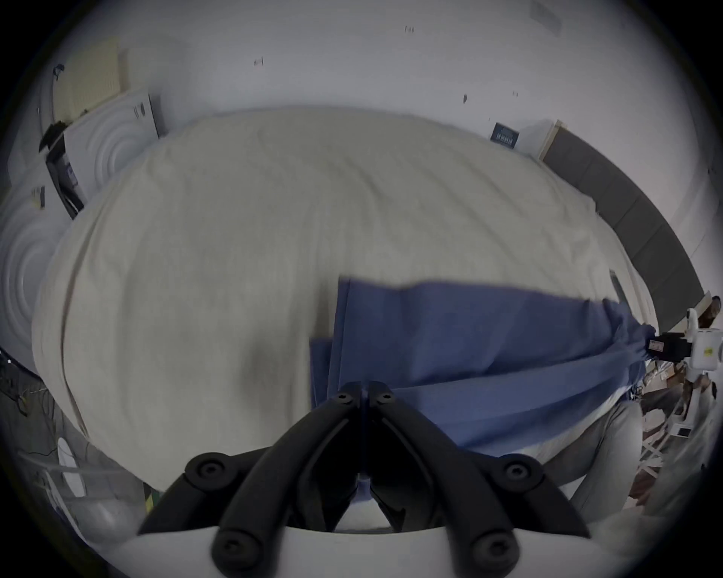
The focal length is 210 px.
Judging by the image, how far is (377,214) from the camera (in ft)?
0.852

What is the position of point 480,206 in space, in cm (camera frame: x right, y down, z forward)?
(20.6, -14.4, 31.9)

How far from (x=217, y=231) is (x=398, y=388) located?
257mm

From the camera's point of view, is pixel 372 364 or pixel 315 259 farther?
pixel 315 259

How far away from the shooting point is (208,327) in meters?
0.158

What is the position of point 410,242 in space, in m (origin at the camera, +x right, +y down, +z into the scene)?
(0.056, -0.055, 0.241)

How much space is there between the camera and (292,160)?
1.047 feet

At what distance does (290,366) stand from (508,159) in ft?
3.077

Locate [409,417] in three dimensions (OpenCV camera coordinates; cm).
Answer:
(1.8, 4.9, 7.1)

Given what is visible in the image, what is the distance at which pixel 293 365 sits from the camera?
0.155m

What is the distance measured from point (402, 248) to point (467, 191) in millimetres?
228

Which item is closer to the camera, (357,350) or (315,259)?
(357,350)

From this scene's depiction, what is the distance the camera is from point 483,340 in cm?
18.2

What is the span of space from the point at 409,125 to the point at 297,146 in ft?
1.477

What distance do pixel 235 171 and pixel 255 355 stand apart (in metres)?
0.318

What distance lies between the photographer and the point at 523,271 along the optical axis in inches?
9.82

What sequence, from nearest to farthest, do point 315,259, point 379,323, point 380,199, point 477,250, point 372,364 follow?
point 372,364
point 379,323
point 315,259
point 477,250
point 380,199

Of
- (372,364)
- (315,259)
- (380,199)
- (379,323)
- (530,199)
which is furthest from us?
(530,199)

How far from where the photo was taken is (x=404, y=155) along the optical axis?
38.5 cm

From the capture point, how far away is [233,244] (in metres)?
0.208

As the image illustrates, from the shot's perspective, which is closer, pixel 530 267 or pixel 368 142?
pixel 530 267

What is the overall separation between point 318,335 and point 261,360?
51mm

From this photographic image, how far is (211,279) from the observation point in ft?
0.599
